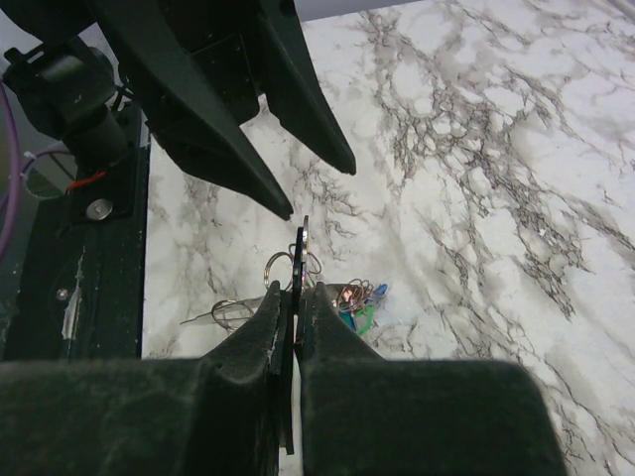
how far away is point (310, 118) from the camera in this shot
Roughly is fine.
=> around 19 centimeters
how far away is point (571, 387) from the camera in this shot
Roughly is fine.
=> around 31 centimeters
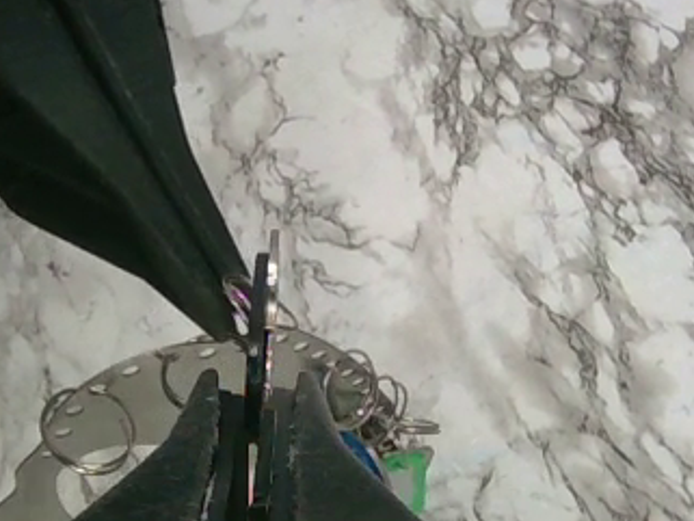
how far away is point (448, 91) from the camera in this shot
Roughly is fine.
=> around 48 centimeters
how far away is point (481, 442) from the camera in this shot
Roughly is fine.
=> around 36 centimeters
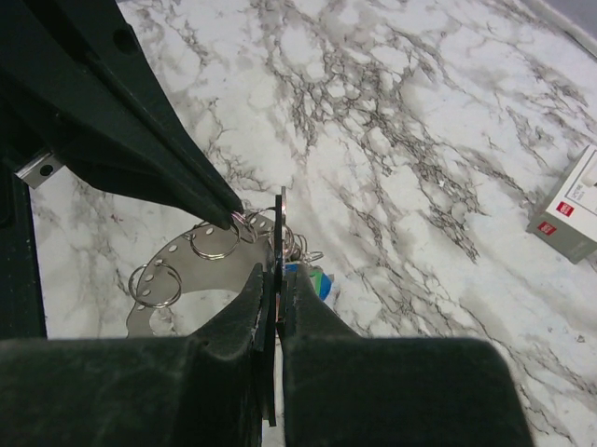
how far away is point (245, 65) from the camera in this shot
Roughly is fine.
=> around 47 centimeters
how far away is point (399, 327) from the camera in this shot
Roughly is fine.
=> around 31 centimeters
